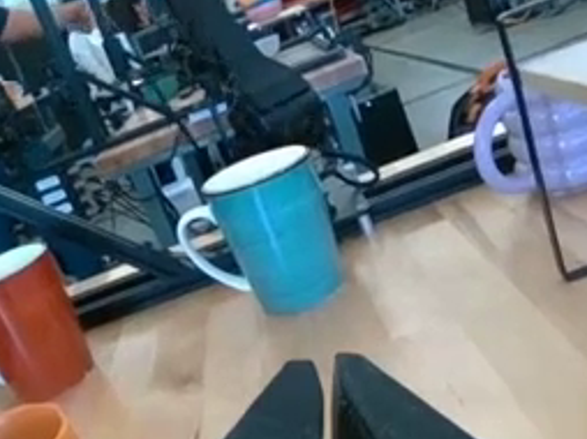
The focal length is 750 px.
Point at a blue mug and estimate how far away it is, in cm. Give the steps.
Location: (262, 206)
Endpoints: (233, 165), (282, 312)
Size in the image = √((282 - 233)² + (312 - 165)²) = 155 px
Physical size ≈ 13.1 cm
Depth = focal length × physical size / size in the image = 750 × 13.1 / 155 = 63.4 cm
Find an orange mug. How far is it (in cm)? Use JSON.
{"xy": [10, 308], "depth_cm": 63.5}
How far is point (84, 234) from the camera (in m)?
0.78
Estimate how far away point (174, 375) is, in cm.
61.7
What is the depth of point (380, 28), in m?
4.87
